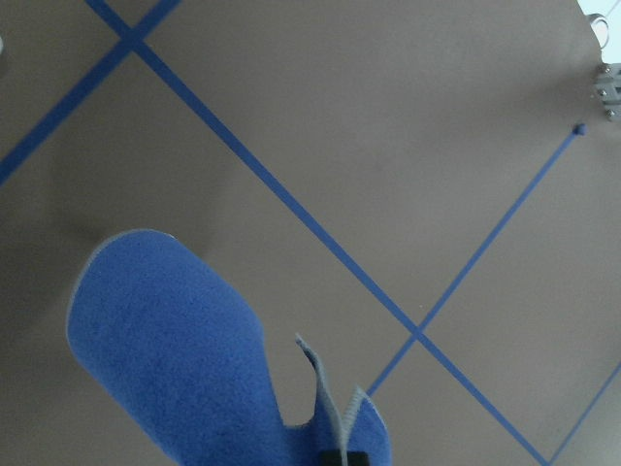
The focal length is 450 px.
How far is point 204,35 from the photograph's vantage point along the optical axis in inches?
12.70

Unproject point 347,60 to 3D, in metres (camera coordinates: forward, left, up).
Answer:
(0.366, -0.030, 0.142)

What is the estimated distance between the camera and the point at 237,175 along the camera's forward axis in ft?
1.14

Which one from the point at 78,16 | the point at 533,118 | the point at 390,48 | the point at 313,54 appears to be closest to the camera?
the point at 78,16

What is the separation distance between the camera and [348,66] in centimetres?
36.7

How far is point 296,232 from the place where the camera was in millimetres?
376

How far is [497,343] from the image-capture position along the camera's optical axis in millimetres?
475

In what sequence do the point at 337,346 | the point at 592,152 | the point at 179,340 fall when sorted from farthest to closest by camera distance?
the point at 592,152 → the point at 337,346 → the point at 179,340

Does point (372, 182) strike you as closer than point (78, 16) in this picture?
No

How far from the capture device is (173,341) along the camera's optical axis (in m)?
0.20

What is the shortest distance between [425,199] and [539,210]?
143 millimetres

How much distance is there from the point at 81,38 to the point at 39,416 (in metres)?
0.27

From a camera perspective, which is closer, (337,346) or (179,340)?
(179,340)

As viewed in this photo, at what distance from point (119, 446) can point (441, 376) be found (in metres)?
0.30

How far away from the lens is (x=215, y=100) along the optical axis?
333 millimetres

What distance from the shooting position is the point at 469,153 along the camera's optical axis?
0.42m

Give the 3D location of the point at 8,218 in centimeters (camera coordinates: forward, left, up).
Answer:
(29.8, 20.1, 1.1)

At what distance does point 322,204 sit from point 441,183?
4.72 inches

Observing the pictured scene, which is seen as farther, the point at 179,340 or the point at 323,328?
the point at 323,328

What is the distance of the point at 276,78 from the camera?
0.35m

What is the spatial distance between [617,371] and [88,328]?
0.61 m

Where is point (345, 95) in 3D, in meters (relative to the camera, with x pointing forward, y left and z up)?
(0.370, -0.029, 0.115)
